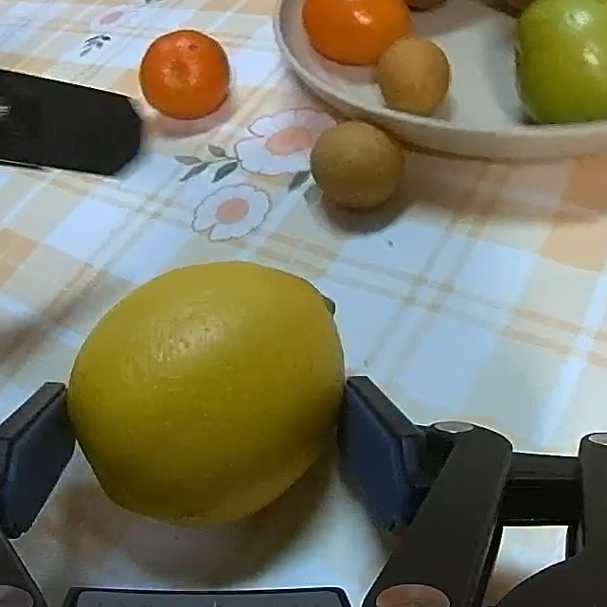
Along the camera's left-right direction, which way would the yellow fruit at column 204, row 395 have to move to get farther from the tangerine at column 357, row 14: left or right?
Left

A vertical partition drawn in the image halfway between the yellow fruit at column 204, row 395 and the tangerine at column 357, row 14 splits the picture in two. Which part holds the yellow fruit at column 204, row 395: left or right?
Left

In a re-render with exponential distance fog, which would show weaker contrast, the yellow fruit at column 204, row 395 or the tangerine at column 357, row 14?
The tangerine

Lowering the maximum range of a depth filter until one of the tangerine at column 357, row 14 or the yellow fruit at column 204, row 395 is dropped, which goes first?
The tangerine

